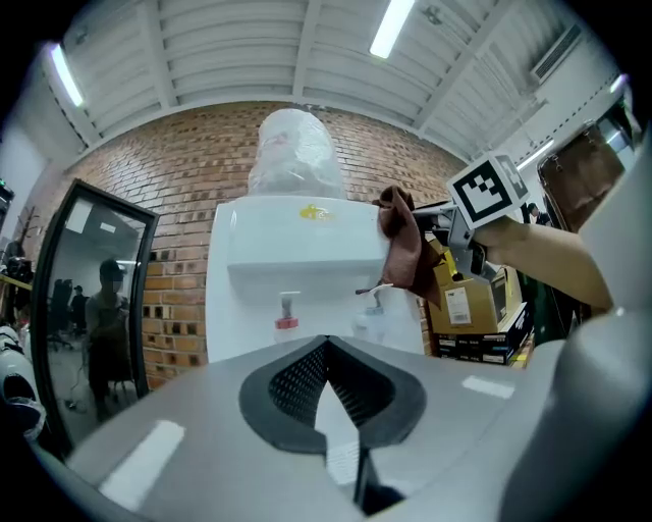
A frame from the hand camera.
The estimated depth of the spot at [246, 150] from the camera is 74.1 cm.
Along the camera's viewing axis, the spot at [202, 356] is 41.7 cm out.
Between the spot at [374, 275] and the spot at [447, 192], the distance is 154.8 cm.
